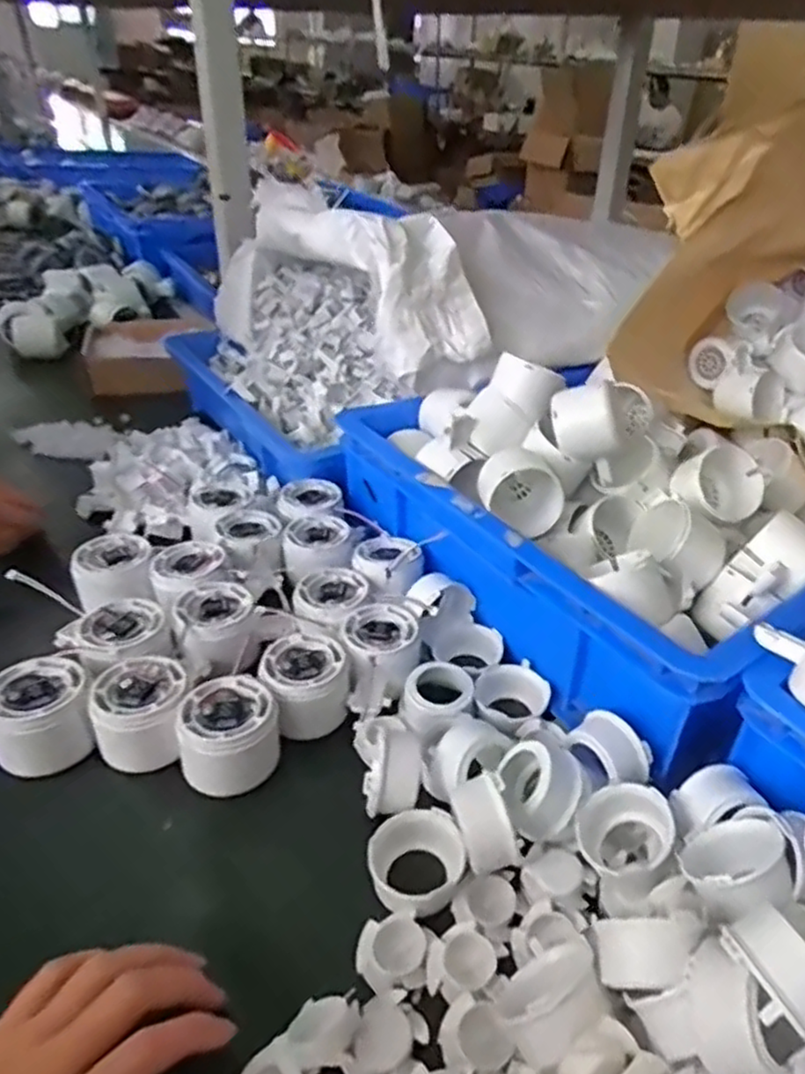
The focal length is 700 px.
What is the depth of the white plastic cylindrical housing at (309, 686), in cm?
48.3
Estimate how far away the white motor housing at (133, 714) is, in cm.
44.6
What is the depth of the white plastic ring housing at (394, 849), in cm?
40.2
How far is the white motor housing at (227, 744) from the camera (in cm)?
44.0
